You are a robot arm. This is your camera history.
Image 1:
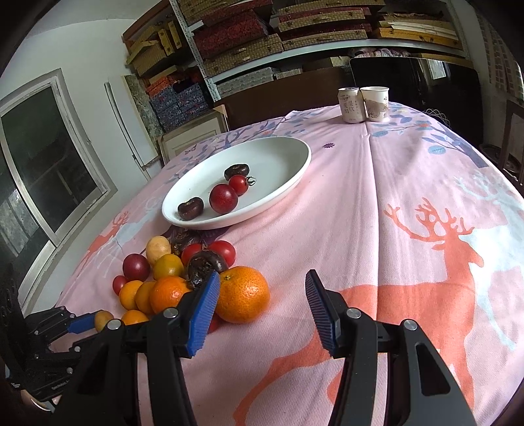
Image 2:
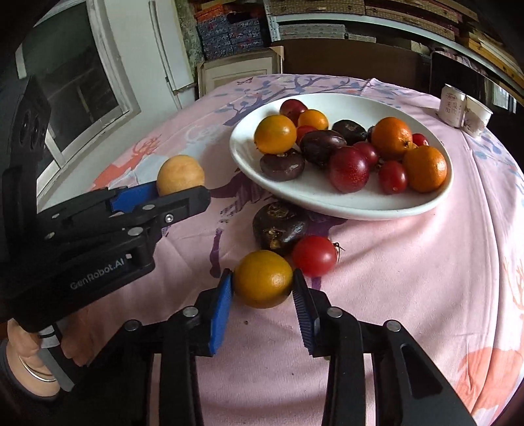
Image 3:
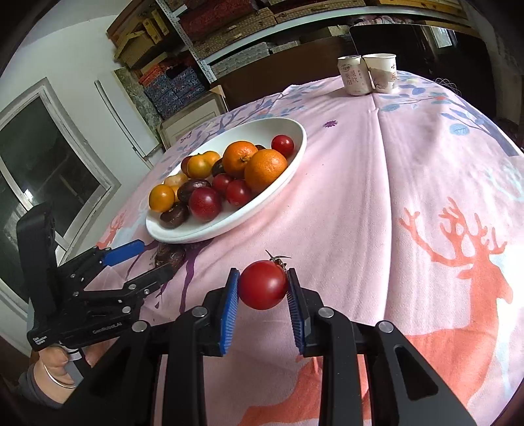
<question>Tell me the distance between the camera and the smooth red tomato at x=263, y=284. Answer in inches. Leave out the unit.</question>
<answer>4.3</answer>
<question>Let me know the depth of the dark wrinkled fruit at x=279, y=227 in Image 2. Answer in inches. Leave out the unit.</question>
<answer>5.5</answer>
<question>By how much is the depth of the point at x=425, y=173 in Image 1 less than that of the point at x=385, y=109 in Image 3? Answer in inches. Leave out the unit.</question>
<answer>2.0</answer>
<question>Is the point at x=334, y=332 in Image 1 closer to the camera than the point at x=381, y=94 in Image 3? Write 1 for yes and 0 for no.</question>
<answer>1</answer>
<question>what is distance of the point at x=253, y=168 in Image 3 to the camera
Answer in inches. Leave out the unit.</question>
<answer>7.6</answer>
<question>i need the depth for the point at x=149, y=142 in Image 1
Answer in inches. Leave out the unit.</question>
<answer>55.2</answer>
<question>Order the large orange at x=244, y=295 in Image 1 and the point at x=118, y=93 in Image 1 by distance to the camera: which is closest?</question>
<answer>large orange at x=244, y=295 in Image 1</answer>
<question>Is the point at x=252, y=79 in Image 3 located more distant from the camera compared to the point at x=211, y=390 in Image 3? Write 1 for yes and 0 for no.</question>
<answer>1</answer>
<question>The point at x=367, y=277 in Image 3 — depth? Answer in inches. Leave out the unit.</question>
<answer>4.7</answer>
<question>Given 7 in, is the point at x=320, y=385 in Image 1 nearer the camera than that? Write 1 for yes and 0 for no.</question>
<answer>1</answer>
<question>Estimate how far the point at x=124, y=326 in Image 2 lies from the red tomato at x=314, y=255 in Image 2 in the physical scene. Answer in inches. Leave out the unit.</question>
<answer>4.3</answer>
